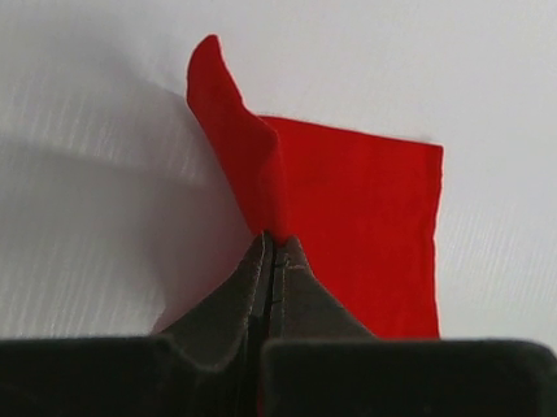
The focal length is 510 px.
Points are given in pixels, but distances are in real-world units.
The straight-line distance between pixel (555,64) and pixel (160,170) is 21.2 cm.
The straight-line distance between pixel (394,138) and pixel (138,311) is 11.9 cm.
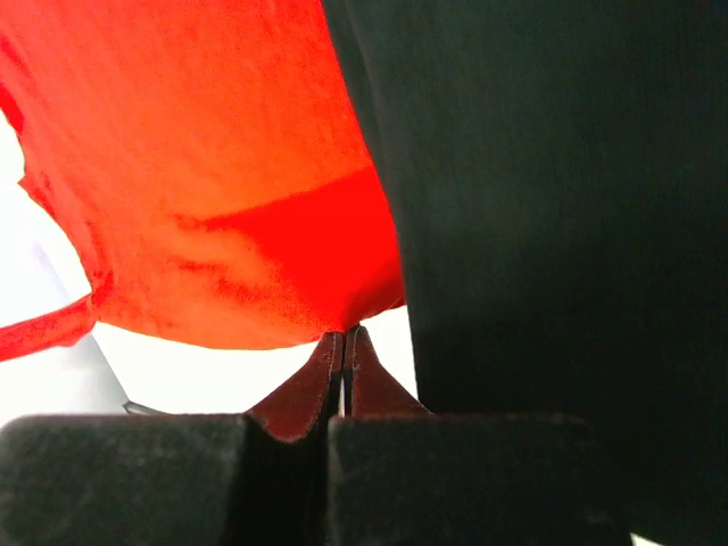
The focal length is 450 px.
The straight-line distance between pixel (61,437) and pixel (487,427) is 3.2 cm.
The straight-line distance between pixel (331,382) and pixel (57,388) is 84.8 cm.
